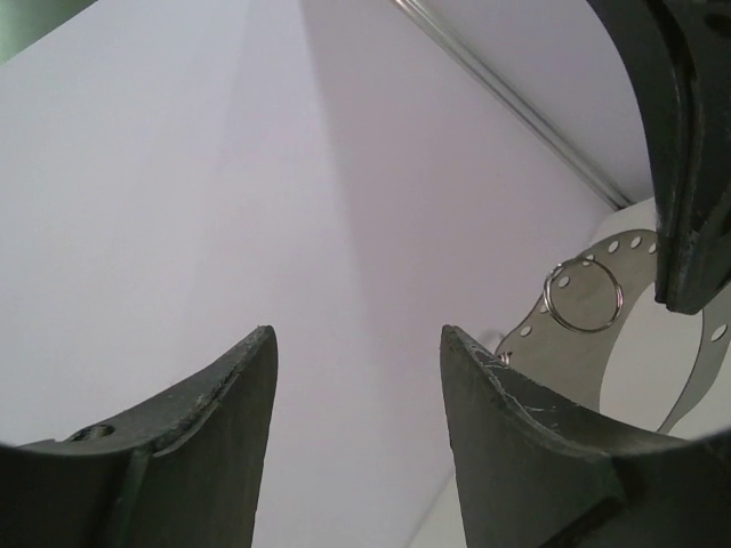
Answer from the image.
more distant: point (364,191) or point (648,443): point (364,191)
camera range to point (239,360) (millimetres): 112
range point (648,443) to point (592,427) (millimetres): 12
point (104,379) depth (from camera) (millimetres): 679
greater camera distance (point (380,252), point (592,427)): point (380,252)
